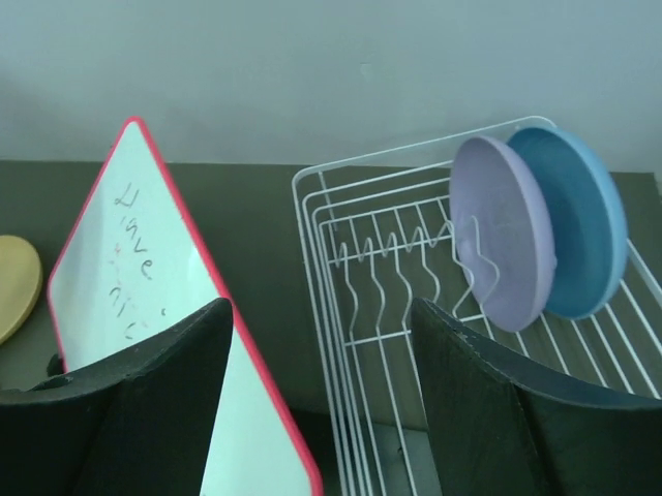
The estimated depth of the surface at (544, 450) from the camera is 0.058 m.
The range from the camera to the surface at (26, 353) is 0.539 m.
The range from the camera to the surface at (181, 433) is 0.096 m.
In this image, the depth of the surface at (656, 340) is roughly 0.429 m.
